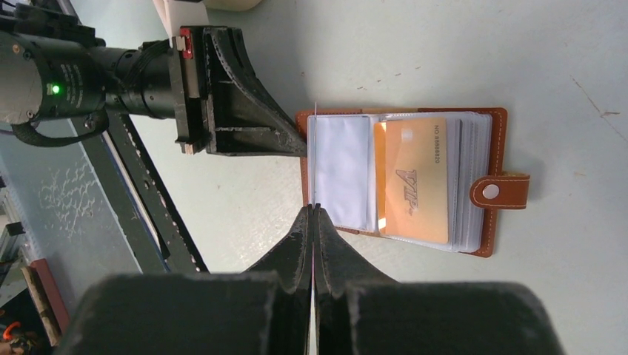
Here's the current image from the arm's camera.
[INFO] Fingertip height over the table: 4.8 inches.
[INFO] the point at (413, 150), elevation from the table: 0.9 inches.
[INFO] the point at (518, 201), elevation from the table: 0.9 inches.
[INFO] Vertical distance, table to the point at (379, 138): 0.8 inches.
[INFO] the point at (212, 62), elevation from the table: 2.7 inches.
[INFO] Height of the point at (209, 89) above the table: 2.7 inches.
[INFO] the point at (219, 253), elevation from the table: 0.0 inches.
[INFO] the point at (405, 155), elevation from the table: 0.9 inches.
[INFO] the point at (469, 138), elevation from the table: 0.9 inches.
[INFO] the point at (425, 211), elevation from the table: 1.0 inches.
